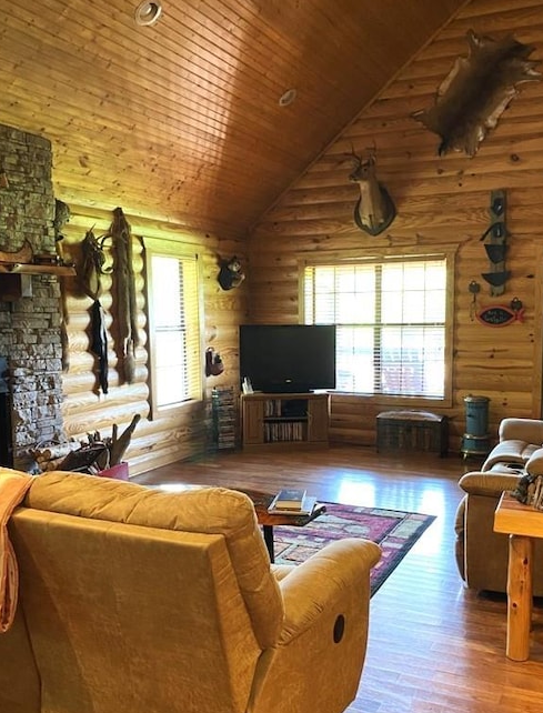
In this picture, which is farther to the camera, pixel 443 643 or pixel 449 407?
pixel 449 407

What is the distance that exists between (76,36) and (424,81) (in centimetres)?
380

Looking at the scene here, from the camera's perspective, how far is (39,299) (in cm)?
522

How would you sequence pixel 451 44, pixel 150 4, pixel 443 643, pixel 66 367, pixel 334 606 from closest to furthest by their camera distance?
pixel 334 606 < pixel 443 643 < pixel 150 4 < pixel 66 367 < pixel 451 44

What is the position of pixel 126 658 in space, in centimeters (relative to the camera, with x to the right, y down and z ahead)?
(-42, 86, 199)

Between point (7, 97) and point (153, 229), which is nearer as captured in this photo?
point (7, 97)

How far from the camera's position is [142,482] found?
6.27 m

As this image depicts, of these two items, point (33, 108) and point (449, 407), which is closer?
point (33, 108)

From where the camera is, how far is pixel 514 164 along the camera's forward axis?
681cm

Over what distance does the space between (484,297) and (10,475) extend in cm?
582

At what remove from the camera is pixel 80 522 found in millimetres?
1924

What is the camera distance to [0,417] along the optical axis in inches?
195

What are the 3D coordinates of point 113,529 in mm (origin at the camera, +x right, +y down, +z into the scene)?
(-420, 461, 1863)

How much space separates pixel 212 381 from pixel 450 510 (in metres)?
3.30

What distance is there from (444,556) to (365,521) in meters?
0.78

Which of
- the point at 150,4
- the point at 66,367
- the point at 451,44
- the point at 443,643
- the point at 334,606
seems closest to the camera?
the point at 334,606

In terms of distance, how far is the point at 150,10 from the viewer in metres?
4.55

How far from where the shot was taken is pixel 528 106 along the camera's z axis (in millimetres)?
6659

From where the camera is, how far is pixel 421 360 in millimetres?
7469

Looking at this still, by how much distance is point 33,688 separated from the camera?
2243 mm

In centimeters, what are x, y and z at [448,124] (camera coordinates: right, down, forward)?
(175, -228, 703)

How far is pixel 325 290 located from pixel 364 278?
480mm

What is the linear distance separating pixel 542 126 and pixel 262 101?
2646mm
